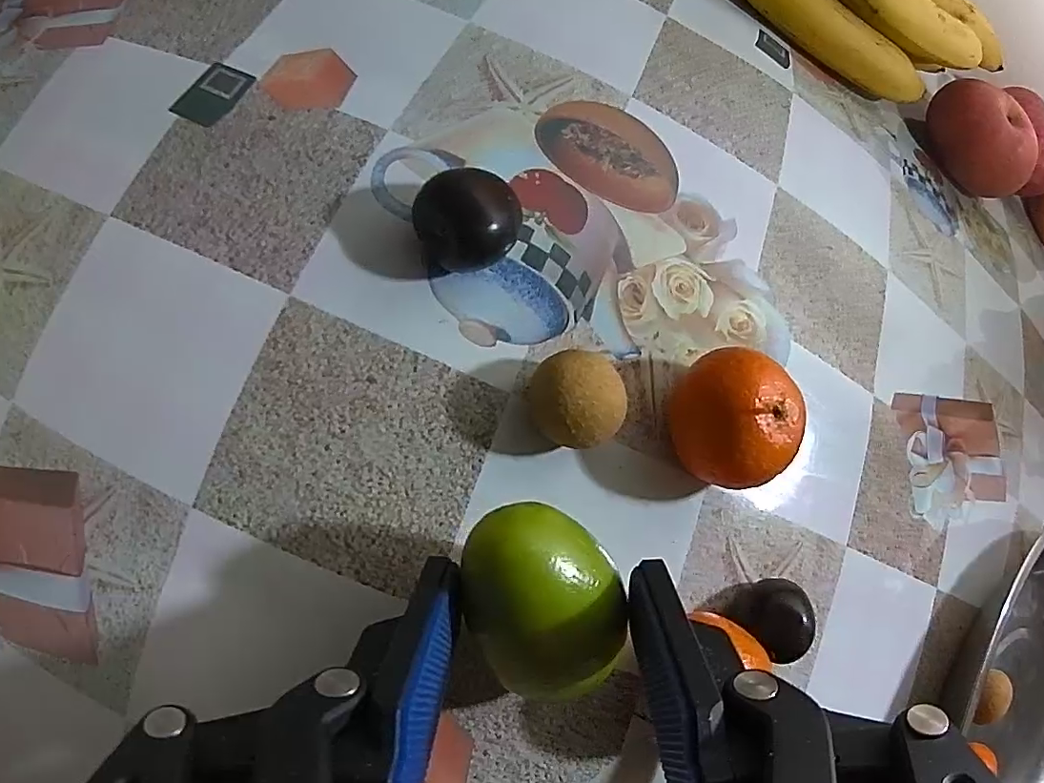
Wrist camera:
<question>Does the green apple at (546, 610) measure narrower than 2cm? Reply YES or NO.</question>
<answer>NO</answer>
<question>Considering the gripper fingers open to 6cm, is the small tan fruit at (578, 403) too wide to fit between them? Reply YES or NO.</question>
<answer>NO</answer>
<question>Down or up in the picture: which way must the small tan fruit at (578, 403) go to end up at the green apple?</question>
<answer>down</answer>
